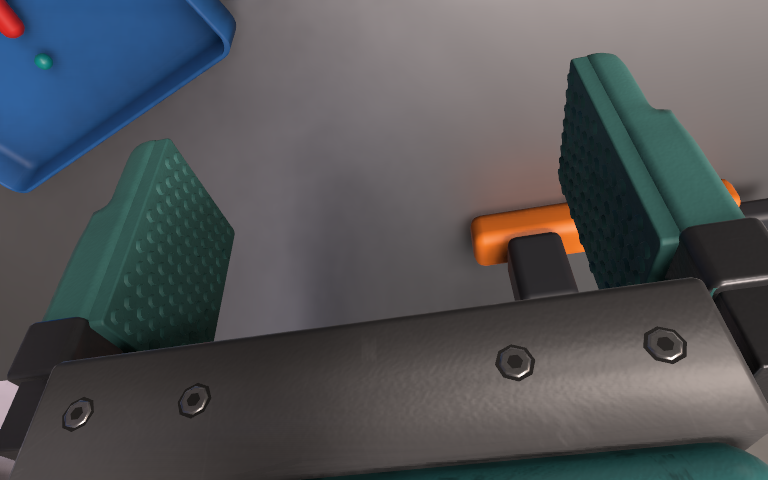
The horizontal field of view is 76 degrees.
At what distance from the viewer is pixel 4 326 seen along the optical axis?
22.67 inches

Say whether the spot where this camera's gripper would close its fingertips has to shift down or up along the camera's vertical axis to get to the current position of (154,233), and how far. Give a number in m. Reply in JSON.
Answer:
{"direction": "down", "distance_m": 0.020}

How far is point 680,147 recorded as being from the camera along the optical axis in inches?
3.38

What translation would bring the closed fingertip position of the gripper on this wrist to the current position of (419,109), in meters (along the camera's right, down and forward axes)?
(0.028, -0.073, 0.228)

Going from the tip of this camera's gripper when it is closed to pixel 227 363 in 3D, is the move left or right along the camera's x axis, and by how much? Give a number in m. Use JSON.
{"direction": "left", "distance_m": 0.020}

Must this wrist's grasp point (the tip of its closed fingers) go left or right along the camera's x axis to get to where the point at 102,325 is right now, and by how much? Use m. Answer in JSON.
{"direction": "left", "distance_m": 0.049}

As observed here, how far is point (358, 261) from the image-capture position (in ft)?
1.639

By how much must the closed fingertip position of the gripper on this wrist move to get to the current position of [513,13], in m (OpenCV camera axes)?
(0.082, -0.118, 0.175)

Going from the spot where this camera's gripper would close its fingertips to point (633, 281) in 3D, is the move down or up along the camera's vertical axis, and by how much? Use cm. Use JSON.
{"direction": "down", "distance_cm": 2.9}

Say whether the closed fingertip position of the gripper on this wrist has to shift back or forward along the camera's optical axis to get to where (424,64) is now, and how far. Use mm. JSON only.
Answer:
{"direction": "forward", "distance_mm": 200}

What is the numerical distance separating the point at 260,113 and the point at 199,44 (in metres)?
0.062

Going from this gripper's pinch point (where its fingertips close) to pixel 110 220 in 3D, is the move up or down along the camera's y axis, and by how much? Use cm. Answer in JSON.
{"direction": "down", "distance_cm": 1.7}

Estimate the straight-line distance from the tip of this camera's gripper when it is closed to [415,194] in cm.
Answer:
29.9

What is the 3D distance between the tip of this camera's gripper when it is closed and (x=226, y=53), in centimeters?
20.0

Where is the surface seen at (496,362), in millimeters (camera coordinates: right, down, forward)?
(14, 15, 62)

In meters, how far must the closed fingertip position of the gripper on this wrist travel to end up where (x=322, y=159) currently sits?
0.270

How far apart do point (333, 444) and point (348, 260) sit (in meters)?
0.439

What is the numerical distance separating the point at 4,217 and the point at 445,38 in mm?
403

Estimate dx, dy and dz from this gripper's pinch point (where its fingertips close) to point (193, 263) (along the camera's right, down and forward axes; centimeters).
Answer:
(-4.5, 2.7, -0.8)

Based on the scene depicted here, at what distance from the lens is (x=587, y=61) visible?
0.106 m
